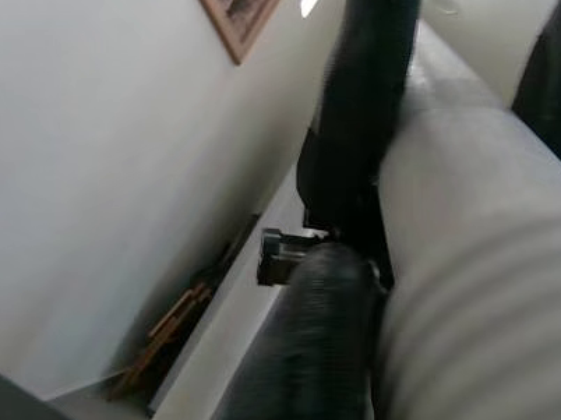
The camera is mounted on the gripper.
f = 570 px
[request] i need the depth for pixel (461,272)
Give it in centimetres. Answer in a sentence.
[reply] Looking through the camera, pixel (461,272) is about 7.6 cm away.
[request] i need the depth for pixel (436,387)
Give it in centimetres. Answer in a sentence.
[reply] Looking through the camera, pixel (436,387) is about 6.9 cm away.
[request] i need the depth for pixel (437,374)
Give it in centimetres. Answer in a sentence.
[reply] Looking through the camera, pixel (437,374) is about 7.0 cm away.
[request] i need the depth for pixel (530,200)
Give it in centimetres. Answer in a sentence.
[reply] Looking through the camera, pixel (530,200) is about 8.3 cm away.
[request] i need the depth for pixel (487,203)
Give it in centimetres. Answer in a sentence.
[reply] Looking through the camera, pixel (487,203) is about 8.7 cm away.
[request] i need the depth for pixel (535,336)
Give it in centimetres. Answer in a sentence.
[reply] Looking through the camera, pixel (535,336) is about 6.3 cm away.
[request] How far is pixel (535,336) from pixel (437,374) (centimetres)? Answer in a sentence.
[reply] Taking depth into account, pixel (535,336) and pixel (437,374) are 1.3 cm apart.
